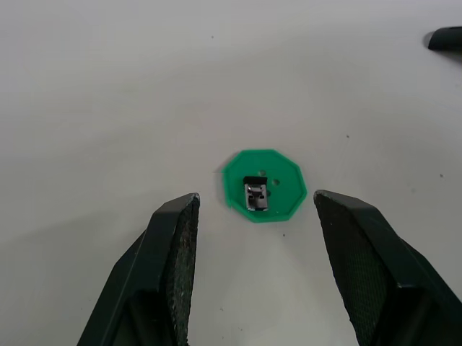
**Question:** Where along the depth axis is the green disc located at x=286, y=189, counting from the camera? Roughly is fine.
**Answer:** 16 centimetres.

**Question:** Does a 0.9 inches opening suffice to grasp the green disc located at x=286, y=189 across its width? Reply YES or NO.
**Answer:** NO.

